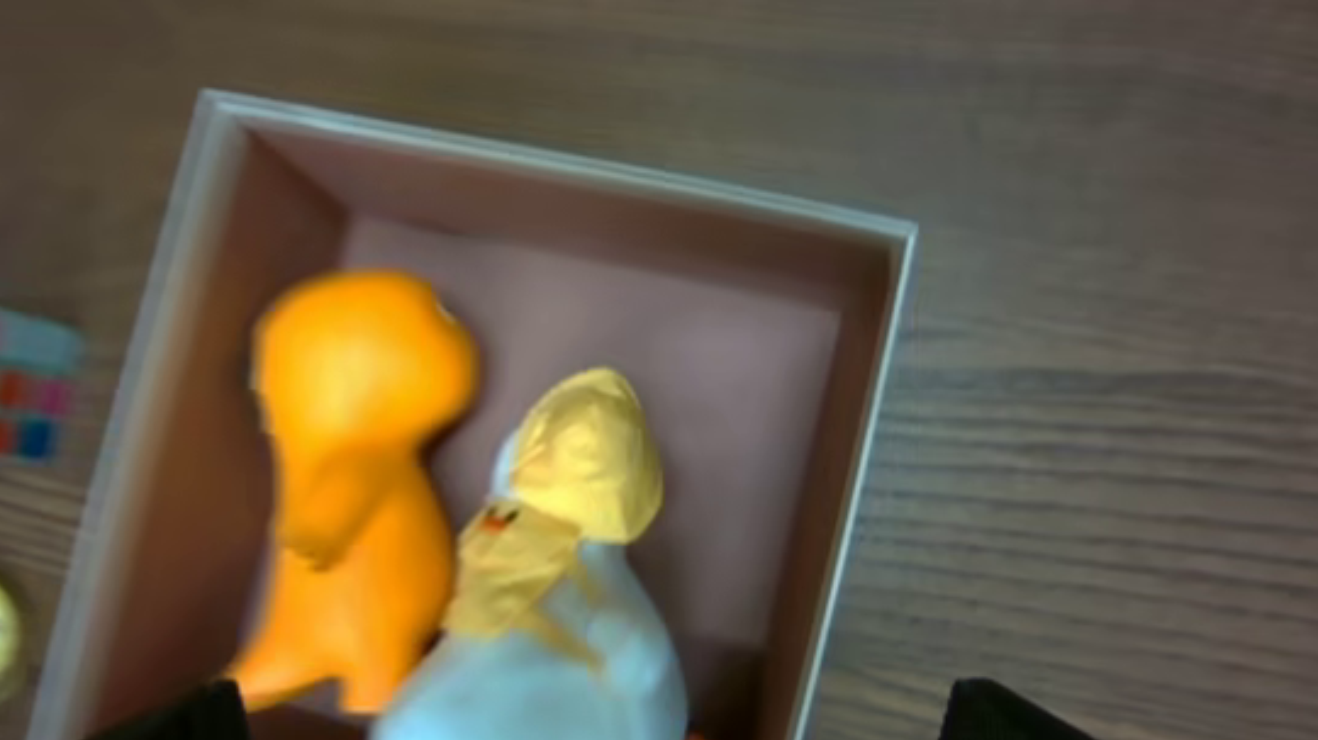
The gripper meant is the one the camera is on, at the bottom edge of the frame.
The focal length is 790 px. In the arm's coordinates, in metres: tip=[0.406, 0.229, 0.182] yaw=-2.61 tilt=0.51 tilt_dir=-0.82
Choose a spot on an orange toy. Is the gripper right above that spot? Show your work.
Orange toy: at (369, 361)
Going straight down, the gripper lands at: (638, 592)
Error right in the image ≈ -0.081 m
Error up in the image ≈ 0.067 m
Image right, in the arm's axes = (cos(yaw), sin(yaw)) = (cos(-2.61), sin(-2.61)) = (-0.862, -0.507)
Image up, in the arm's axes = (-sin(yaw), cos(yaw)) = (0.507, -0.862)
Move = error right * image right + error up * image up = -0.081 * (-0.862, -0.507) + 0.067 * (0.507, -0.862) = (0.104, -0.017) m
Target = tip + move = (0.406, 0.229) + (0.104, -0.017) = (0.510, 0.212) m
Distance to move = sqrt(0.104^2 + (-0.017)^2) = 0.105 m
Lined up (within 0.02 m)? 0.105 >= 0.02, so no
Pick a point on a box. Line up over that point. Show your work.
Box: at (702, 283)
Going straight down, the gripper lands at: (638, 592)
Error right in the image ≈ 0.020 m
Error up in the image ≈ 0.102 m
Image right, in the arm's axes = (cos(yaw), sin(yaw)) = (cos(-2.61), sin(-2.61)) = (-0.862, -0.507)
Image up, in the arm's axes = (-sin(yaw), cos(yaw)) = (0.507, -0.862)
Move = error right * image right + error up * image up = 0.020 * (-0.862, -0.507) + 0.102 * (0.507, -0.862) = (0.034, -0.098) m
Target = tip + move = (0.406, 0.229) + (0.034, -0.098) = (0.440, 0.131) m
Distance to move = sqrt(0.034^2 + (-0.098)^2) = 0.104 m
Lined up before the move (within 0.02 m)? 0.104 >= 0.02, so no
